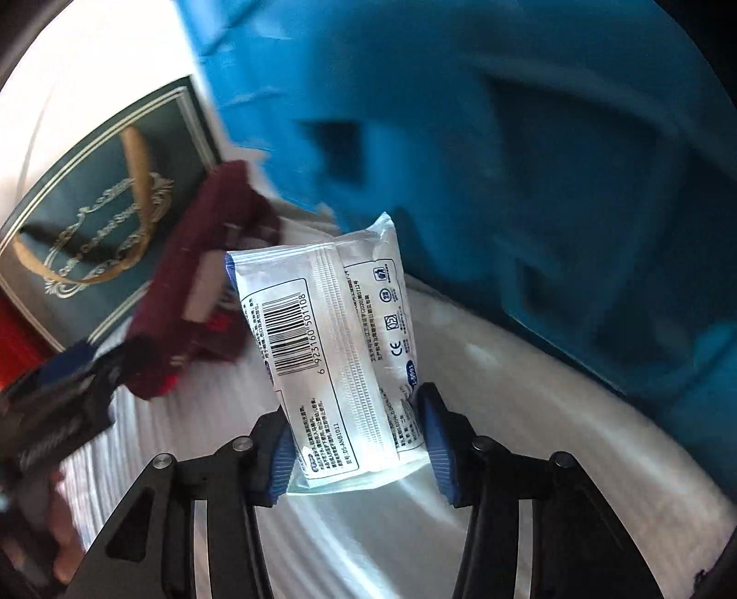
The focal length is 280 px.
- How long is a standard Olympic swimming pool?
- A standard Olympic swimming pool is 50 metres long.
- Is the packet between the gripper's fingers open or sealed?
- It looks sealed.
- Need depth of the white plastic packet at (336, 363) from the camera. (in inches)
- Around 3.7 in
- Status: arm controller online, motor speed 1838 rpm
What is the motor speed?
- The motor speed is 1838 rpm.
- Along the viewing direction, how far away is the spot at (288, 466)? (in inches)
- Around 3.2 in
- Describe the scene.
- A black two-fingered gripper is around a small printed packet above a pale, shiny surface. A large blue plastic object fills the upper right, and a dark green item with gold lettering and a dark red bundle are on the left. Part of another black gripper and a bit of a hand show at the left edge.
